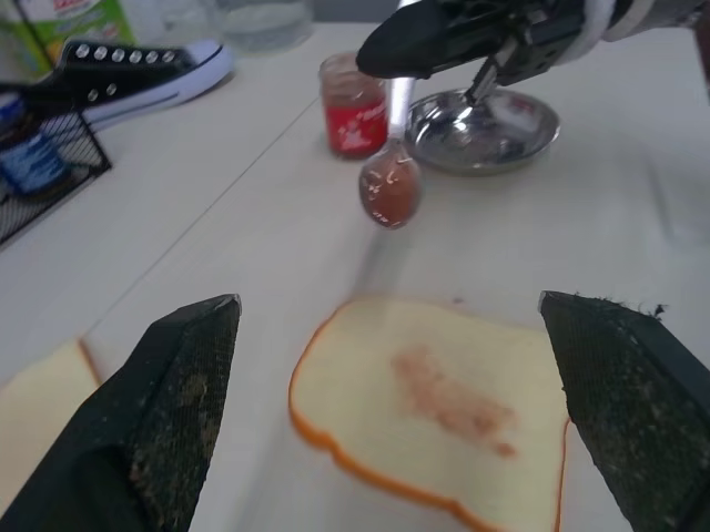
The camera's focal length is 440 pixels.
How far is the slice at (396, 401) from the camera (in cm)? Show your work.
Physical span ≈ 13.4 cm
Edge pixels: (293, 375), (564, 445)
Apparent span = √((564 − 293)² + (445 − 375)²) = 280 px
Depth = focal length × physical span ÷ apparent span = 440 × 13.4 ÷ 280 = 21.1 cm
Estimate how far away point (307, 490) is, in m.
0.204
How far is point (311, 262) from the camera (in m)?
0.314
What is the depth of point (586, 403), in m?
0.083
